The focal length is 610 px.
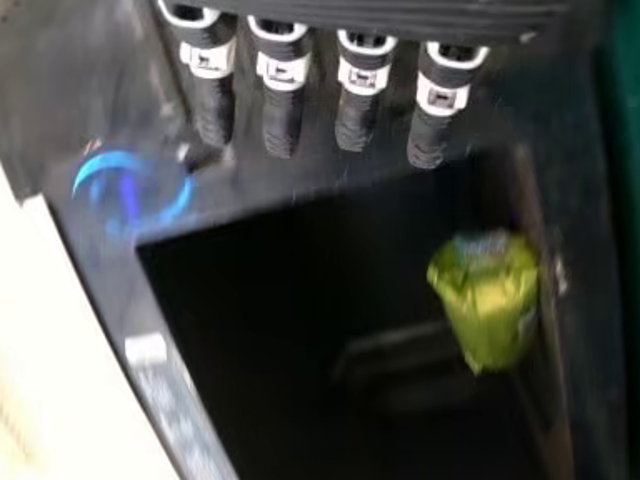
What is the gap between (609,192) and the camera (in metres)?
0.27

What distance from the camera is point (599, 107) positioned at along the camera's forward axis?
249mm

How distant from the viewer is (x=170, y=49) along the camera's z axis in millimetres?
224

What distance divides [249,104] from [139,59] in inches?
1.87

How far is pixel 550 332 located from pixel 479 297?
0.143 ft

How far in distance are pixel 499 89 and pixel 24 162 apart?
20.6cm

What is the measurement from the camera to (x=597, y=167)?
0.26 meters

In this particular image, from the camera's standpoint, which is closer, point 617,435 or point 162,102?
point 162,102

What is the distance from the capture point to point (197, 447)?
1.062ft

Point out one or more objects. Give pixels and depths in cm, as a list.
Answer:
- packet [490,299]: 30.8 cm

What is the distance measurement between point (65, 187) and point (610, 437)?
325 mm

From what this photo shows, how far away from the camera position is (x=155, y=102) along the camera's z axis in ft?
0.77

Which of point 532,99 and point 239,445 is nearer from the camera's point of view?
point 532,99

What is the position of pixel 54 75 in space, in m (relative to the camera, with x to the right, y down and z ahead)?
(-0.109, -0.065, 0.229)

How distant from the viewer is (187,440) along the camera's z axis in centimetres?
32.2

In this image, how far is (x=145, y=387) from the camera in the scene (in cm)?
30.7

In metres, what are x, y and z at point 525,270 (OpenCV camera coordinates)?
(0.103, 0.017, 0.297)
